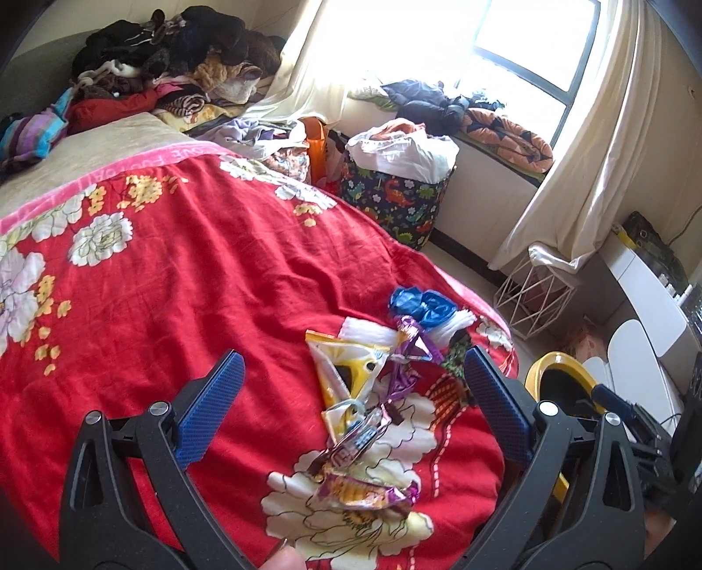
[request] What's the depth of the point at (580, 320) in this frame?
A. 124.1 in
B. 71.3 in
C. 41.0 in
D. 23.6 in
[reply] C
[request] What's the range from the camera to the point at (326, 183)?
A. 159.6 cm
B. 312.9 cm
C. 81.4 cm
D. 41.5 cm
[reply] A
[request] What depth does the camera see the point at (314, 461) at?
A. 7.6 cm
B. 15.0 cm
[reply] B
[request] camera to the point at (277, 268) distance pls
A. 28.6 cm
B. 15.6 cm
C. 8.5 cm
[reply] A
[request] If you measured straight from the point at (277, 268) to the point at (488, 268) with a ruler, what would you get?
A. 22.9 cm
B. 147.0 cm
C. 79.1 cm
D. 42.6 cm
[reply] B
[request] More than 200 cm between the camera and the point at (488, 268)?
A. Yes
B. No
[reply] B
